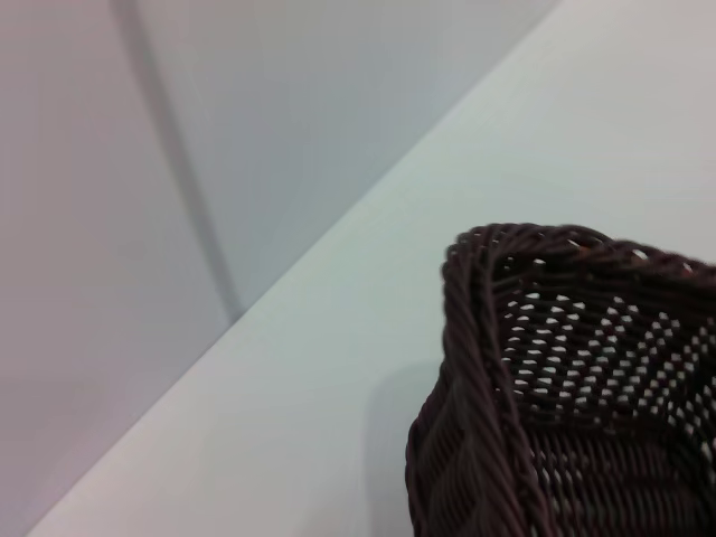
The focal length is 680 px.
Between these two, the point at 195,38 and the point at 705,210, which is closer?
the point at 195,38

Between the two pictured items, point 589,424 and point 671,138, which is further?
point 671,138

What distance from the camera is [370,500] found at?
0.380 m

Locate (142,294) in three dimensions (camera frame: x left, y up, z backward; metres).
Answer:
(0.114, -0.013, -0.376)

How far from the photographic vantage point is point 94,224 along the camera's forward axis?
328 millimetres

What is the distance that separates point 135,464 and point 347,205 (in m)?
0.234

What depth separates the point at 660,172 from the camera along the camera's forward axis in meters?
0.521

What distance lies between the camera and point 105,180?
32.2 centimetres

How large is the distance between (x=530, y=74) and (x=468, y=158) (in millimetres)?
129

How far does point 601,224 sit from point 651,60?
0.695 ft

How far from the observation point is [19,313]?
1.030 feet

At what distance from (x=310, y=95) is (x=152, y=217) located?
0.128 metres

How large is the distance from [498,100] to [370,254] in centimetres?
21.1

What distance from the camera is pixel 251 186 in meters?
0.411

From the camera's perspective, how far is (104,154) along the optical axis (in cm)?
31.5

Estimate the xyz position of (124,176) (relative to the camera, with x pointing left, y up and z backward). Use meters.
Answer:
(0.109, 0.046, -0.331)

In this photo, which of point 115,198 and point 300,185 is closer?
point 115,198

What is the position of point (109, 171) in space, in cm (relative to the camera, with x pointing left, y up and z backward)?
(11.3, 4.7, -32.2)

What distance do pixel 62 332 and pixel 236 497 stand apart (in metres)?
0.135

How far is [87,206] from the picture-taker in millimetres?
320

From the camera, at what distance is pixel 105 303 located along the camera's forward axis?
356 mm
